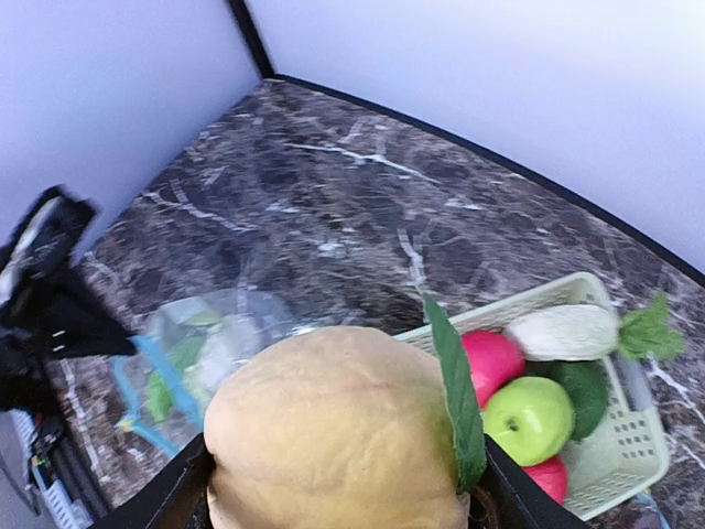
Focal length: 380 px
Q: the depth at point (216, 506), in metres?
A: 0.075 metres
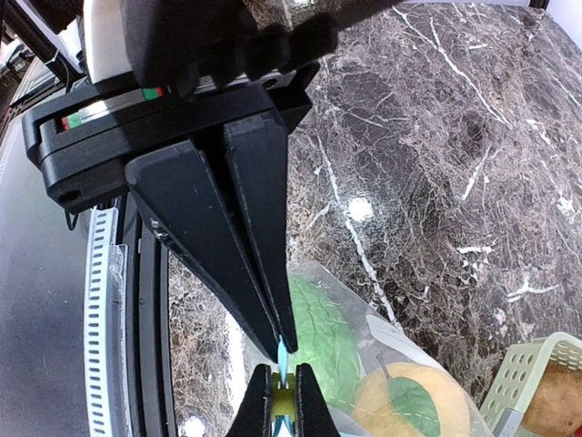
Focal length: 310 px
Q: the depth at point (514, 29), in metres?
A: 0.357 metres
